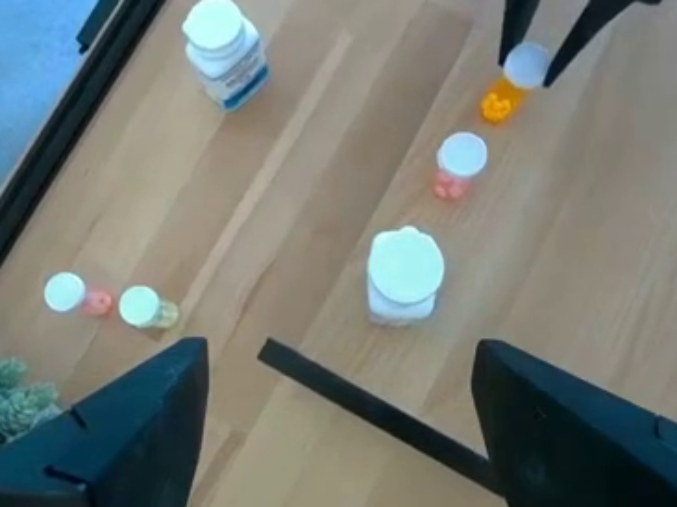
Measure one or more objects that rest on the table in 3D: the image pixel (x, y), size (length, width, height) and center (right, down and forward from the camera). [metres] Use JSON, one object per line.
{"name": "white pill bottle", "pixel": [404, 265], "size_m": [0.046, 0.039, 0.085], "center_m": [0.035, 0.019, 0.362]}

